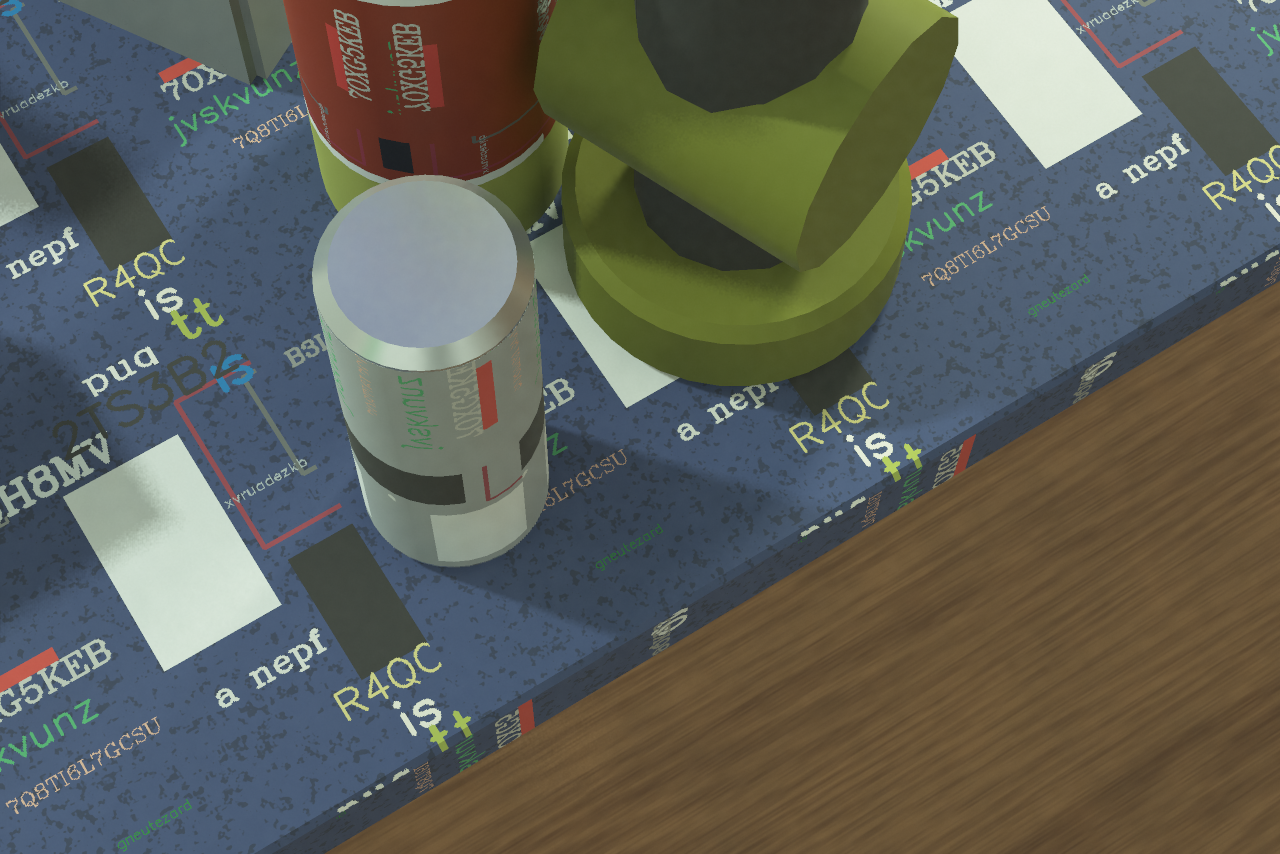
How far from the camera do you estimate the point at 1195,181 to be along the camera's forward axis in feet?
2.447

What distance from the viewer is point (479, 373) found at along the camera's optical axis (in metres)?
0.582

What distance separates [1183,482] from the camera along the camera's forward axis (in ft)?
5.693

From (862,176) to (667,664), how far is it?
1058 mm

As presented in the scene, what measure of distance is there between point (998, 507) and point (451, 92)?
3.698ft

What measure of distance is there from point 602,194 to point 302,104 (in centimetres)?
11.2

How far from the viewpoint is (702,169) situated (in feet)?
2.058

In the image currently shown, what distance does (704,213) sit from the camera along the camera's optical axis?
667 millimetres

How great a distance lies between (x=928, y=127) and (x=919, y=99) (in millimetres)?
104

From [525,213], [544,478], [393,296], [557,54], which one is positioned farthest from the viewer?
[525,213]

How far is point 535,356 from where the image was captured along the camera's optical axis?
611 millimetres

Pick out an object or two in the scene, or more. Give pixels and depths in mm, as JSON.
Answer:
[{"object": "can", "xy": [437, 365], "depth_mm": 572}]

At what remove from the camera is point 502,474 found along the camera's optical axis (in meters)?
0.641

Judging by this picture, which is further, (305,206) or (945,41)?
(305,206)

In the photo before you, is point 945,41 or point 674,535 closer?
point 945,41

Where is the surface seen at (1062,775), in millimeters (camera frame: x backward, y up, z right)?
(-1645, -234, 284)

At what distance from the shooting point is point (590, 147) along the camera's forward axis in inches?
27.90

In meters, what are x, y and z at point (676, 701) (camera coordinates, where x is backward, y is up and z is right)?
(-1.665, -0.187, 0.025)
